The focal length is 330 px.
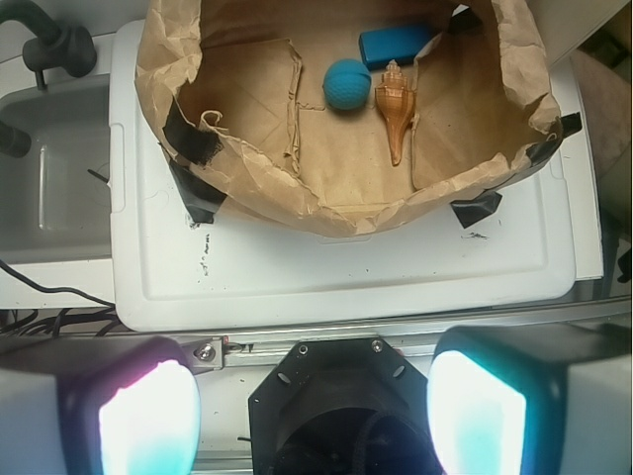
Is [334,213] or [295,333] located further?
[295,333]

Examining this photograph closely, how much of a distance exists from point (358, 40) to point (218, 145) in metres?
0.211

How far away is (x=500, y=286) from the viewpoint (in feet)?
0.893

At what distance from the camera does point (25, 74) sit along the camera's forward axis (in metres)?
0.322

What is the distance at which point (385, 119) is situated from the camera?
0.944ft

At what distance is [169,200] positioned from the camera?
11.33 inches

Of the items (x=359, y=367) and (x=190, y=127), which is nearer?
(x=190, y=127)

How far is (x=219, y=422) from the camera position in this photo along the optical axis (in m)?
0.284

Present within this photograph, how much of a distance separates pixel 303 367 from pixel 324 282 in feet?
0.233

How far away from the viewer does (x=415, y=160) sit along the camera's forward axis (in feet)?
0.913

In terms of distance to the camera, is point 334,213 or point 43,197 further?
point 43,197

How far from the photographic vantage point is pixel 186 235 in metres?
0.286

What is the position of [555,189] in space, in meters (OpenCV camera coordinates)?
(0.229, -0.048, 0.279)

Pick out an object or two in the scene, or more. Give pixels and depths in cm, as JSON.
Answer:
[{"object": "blue ball", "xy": [348, 82], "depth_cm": 25.8}]

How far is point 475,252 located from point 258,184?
0.210 meters

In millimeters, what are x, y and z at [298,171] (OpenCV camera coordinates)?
(-2, -62, 285)

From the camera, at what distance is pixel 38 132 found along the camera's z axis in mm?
353

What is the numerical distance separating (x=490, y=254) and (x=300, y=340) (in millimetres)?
179
